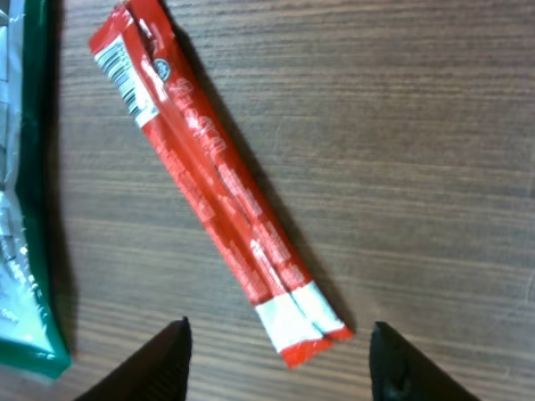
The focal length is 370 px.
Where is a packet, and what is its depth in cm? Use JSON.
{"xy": [136, 47], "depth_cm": 13.3}
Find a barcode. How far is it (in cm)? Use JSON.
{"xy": [113, 58], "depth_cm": 13.7}
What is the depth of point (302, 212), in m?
0.143
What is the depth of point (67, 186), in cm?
17.4
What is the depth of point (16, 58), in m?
0.144
